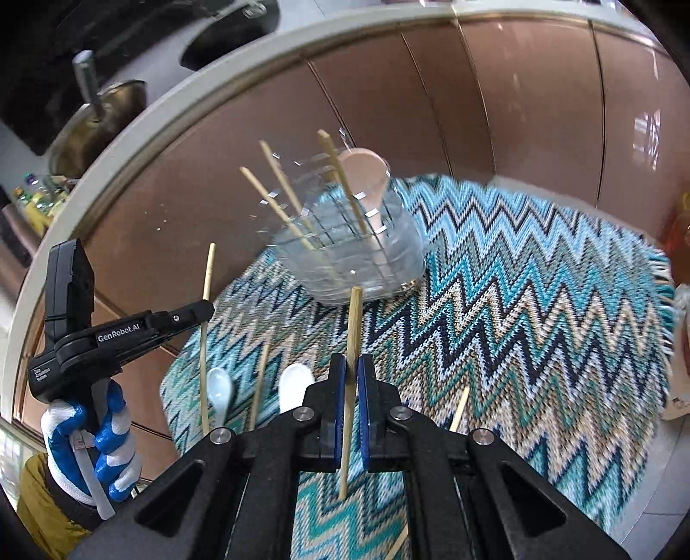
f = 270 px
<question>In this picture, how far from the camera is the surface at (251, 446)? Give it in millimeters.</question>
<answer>64</answer>
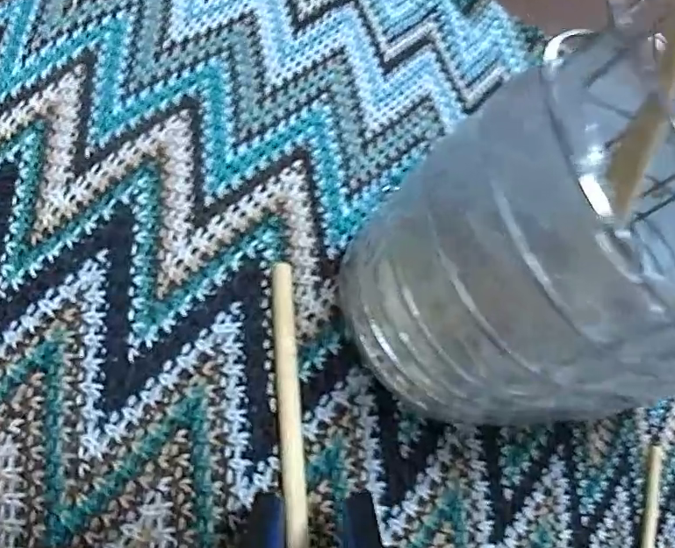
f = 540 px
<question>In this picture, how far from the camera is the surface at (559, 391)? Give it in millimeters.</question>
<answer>119</answer>
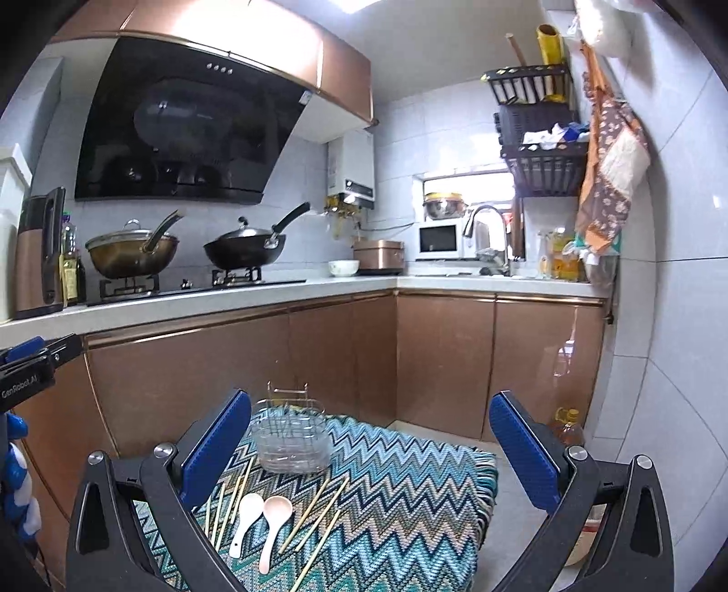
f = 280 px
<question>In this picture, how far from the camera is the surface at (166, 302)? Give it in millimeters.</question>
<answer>483</answer>
